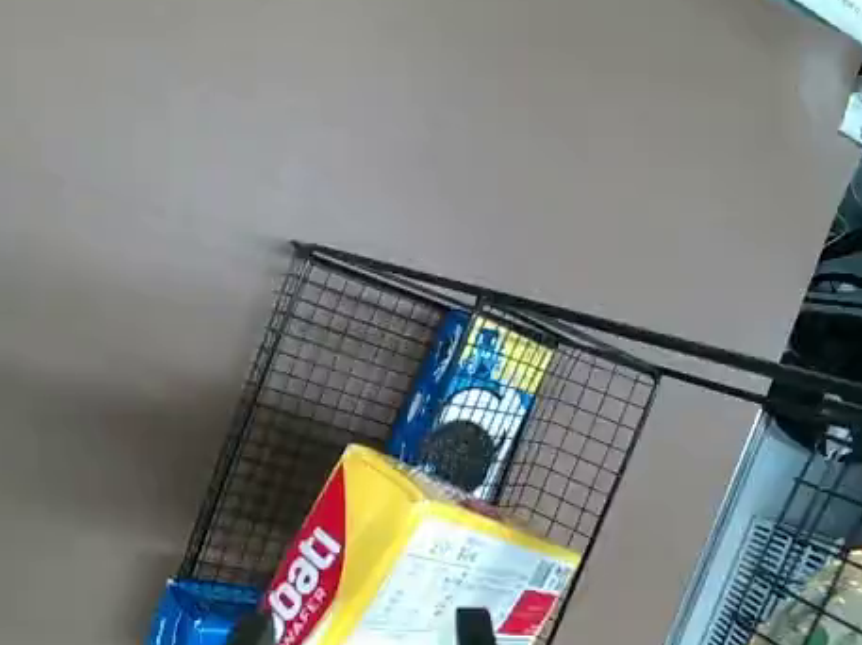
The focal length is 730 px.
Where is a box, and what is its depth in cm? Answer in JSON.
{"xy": [472, 396], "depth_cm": 46.4}
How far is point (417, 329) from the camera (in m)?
0.510
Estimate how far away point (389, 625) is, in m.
0.250
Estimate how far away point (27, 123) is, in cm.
41.6
